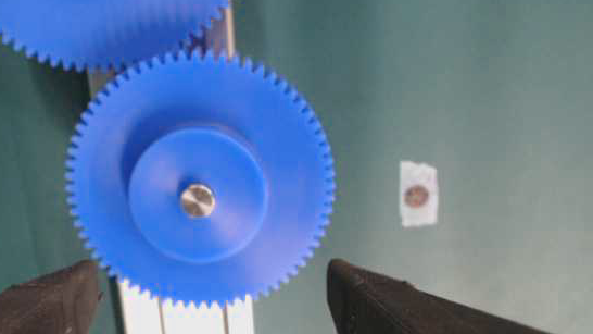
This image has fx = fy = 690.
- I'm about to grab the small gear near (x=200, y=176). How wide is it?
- Approximately 0.101 m.
